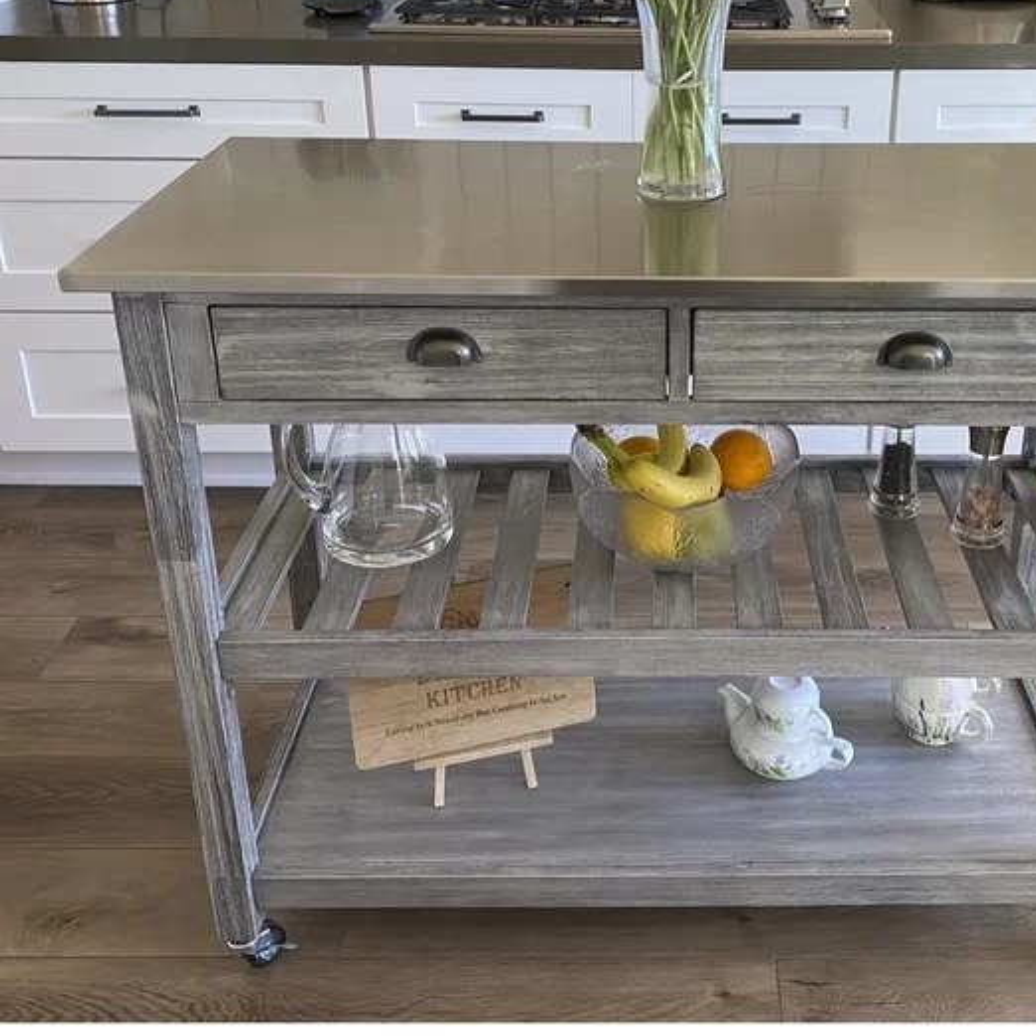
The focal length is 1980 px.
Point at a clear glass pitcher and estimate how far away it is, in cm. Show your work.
Position in the image: (376, 493)
Edges: (286, 435), (449, 540)
Size in pixels = sqrt((449 - 286)^2 + (540 - 435)^2) = 194 px
Physical size: about 24.5 cm
Depth = focal length * physical size / size in pixels = 1980 * 24.5 / 194 = 250.1 cm
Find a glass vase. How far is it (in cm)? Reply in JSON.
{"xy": [683, 76], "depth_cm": 215.2}
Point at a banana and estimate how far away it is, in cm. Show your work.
Position in the image: (657, 475)
Edges: (578, 431), (719, 493)
Size in pixels = sqrt((719 - 578)^2 + (493 - 431)^2) = 154 px
Physical size: about 17.9 cm
Depth = focal length * physical size / size in pixels = 1980 * 17.9 / 154 = 230.1 cm
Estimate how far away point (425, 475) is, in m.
2.539
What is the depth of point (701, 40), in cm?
213.4
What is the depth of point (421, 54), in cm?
313.7
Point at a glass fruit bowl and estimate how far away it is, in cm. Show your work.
Position in the image: (693, 522)
Edges: (578, 511), (790, 499)
Size in pixels = sqrt((790 - 578)^2 + (511 - 499)^2) = 212 px
Physical size: about 25.3 cm
Depth = focal length * physical size / size in pixels = 1980 * 25.3 / 212 = 236.3 cm
